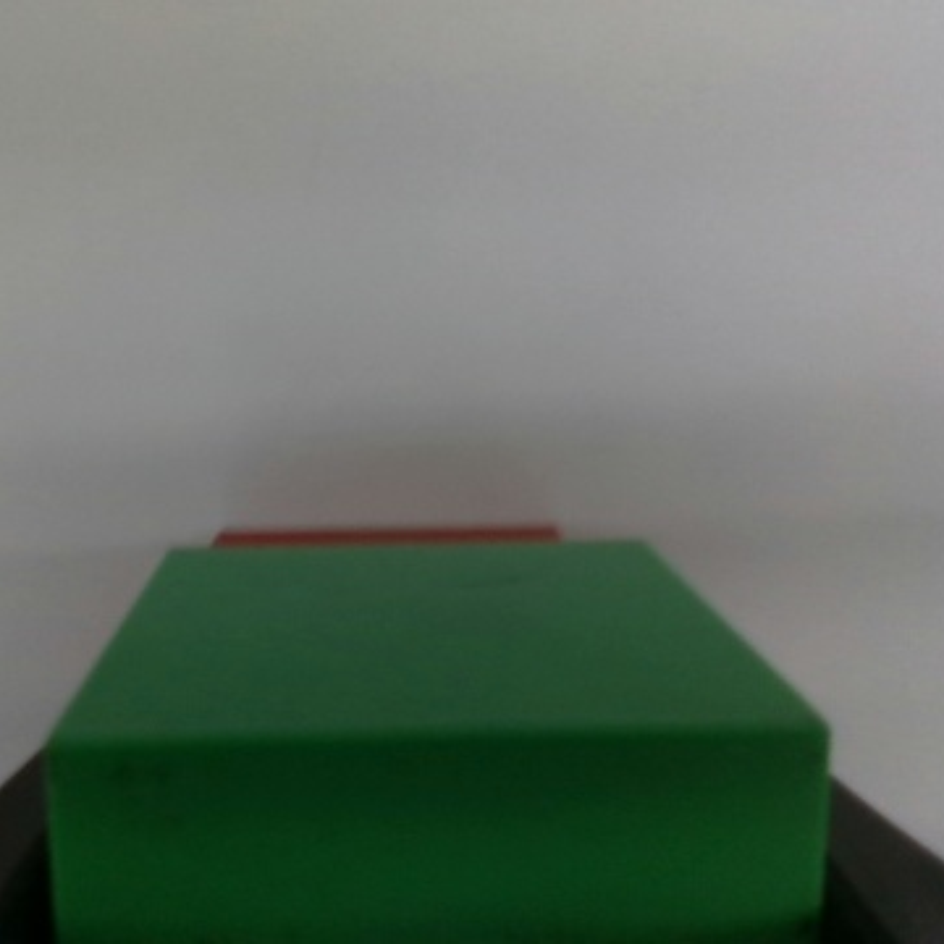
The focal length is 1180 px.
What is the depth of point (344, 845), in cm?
8.1
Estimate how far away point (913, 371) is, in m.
0.18
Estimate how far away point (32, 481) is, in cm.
17.9
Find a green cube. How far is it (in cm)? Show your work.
Location: (418, 743)
Edge pixels: (50, 745), (827, 741)
Apparent span = sqrt((827 - 50)**2 + (745 - 741)**2) = 777 px
Actual span ~ 5.7 cm
Distance = focal length * actual span / apparent span = 1180 * 5.7 / 777 = 8.7 cm
